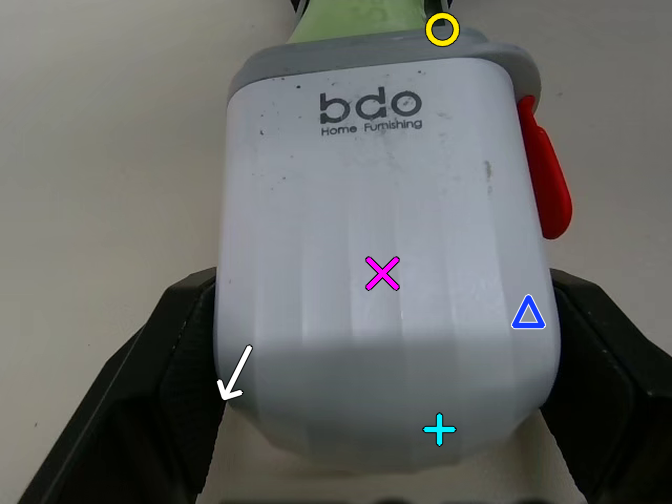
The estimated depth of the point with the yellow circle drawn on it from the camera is 8.2cm.
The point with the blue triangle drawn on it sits 6.4cm from the camera.
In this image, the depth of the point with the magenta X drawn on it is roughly 6.6cm.
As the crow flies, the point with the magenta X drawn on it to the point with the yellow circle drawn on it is 5.3cm.
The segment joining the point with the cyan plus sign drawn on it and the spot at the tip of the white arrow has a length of 4.0cm.
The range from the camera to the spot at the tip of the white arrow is 7.8cm.
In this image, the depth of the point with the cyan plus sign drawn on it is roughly 6.3cm.
